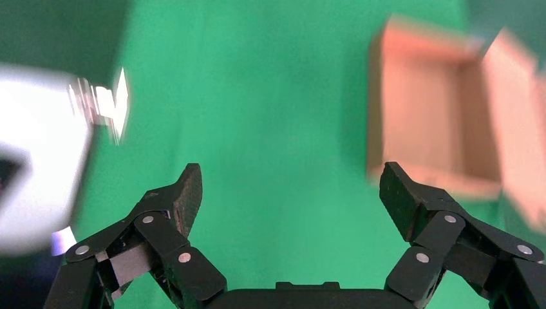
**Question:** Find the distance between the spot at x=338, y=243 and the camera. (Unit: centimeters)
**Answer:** Approximately 36.4 centimeters.

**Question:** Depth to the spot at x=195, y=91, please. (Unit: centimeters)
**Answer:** About 38.2 centimeters.

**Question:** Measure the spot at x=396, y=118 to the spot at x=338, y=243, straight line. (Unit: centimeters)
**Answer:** Approximately 20.8 centimeters.

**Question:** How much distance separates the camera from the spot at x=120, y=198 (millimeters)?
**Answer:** Approximately 329 millimeters.

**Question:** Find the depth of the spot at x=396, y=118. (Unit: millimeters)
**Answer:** 428 millimeters from the camera.

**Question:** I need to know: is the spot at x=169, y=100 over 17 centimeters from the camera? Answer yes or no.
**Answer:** yes

